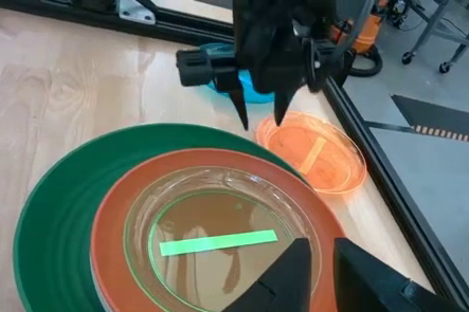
Q: Estimate the straight-line distance from the gripper tips to the dark green plate at 47,228.
A: 22.7 centimeters.
Q: What forward advance puts the fingertips level with the small lime green plate at 211,249?
A: 14.9 centimeters.
Q: What depth would a depth sensor at the camera report for the orange-red plate at 106,228?
A: 23.4 centimeters.
Q: Looking at the image, is the orange-red plate at 106,228 situated on the gripper's left or right?
A: Left.
